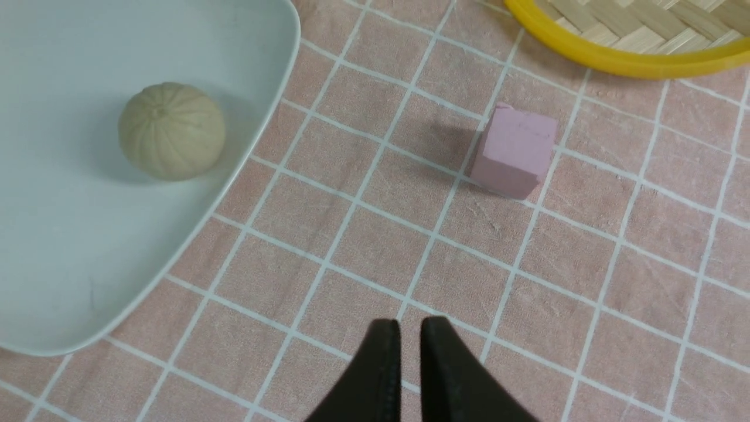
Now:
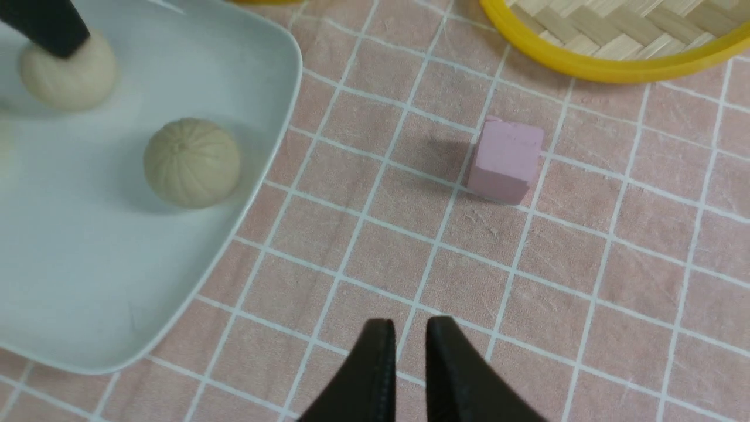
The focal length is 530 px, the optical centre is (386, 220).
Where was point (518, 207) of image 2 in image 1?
[523, 202]
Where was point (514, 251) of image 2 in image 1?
[517, 249]
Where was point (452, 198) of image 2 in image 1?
[454, 188]
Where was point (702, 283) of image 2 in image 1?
[713, 296]
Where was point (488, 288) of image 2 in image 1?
[486, 287]
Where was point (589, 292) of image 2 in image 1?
[594, 298]
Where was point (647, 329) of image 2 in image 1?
[653, 342]
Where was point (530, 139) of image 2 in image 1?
[543, 130]
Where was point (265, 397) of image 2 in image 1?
[235, 391]
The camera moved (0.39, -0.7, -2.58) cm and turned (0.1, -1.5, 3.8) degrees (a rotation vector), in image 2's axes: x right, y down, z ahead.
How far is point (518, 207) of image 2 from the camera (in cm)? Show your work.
Same point in image 1: (523, 202)
Lens distortion: small
With the camera's turn undone = (523, 202) rotated by (-0.1, 1.5, -3.8) degrees = (536, 193)
Parallax in x = 536 - 518 = 18 px
Pixels from centre = 536 - 386 = 150 px
Depth = (focal length * move right - pixels from centre * move ahead) / parallax = (530 * 0.39 - 150 * (-2.58)) / 18 = (206.7 - (-387)) / 18 = 593.7 / 18 = 33.0 cm
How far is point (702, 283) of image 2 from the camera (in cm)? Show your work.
Same point in image 1: (713, 296)
Lens distortion: small
With the camera's turn undone = (713, 296) rotated by (-0.1, 1.5, -3.8) degrees = (737, 276)
Parallax in x = 737 - 702 = 35 px
Pixels from centre = 737 - 386 = 351 px
Depth = (focal length * move right - pixels from centre * move ahead) / parallax = (530 * 0.39 - 351 * (-2.58)) / 35 = (206.7 - (-905.58)) / 35 = 1112.28 / 35 = 31.8 cm
